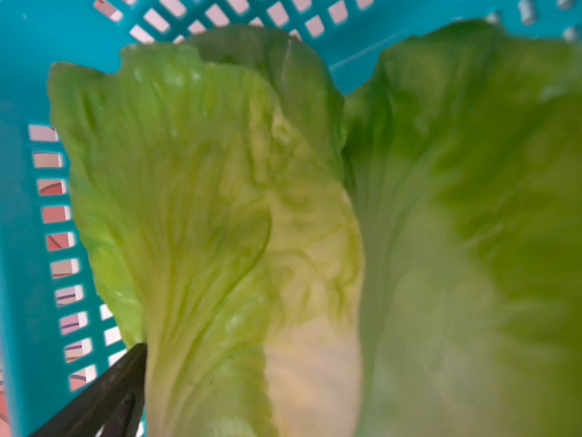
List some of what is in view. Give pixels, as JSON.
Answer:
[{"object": "basket", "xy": [1, 191]}, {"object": "cabbage", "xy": [223, 229]}]

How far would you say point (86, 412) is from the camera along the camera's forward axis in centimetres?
6.0

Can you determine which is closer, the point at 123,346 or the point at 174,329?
the point at 174,329

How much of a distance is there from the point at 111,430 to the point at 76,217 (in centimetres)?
6.5

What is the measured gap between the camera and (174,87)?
70 millimetres

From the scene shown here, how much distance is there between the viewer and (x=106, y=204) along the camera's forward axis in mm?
78

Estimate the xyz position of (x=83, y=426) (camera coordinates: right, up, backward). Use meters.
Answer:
(-0.051, -0.048, -0.059)

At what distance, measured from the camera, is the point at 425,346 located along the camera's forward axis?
0.265 feet

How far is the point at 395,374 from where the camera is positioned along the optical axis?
82 millimetres

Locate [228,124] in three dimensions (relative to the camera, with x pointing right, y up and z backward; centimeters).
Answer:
(-1.8, 2.5, -6.9)

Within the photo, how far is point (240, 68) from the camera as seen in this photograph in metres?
0.069

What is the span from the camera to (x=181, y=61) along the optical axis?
7.0 cm

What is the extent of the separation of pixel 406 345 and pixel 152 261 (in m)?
0.085

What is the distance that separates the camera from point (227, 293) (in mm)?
77

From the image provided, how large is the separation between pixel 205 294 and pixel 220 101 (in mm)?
54

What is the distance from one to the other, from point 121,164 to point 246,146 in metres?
0.041
